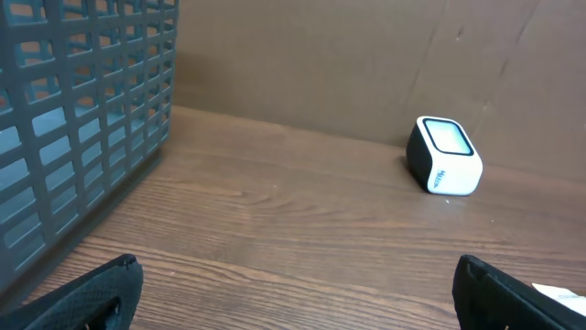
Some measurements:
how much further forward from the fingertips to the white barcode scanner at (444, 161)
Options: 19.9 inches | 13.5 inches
13.5 inches
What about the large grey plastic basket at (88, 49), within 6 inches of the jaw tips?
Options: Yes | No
No
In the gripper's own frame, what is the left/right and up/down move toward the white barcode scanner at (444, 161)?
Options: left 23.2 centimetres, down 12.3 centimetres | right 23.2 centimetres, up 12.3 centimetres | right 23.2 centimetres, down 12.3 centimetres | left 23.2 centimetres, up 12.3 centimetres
right 23.2 centimetres, down 12.3 centimetres
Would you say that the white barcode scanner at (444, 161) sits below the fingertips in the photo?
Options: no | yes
no
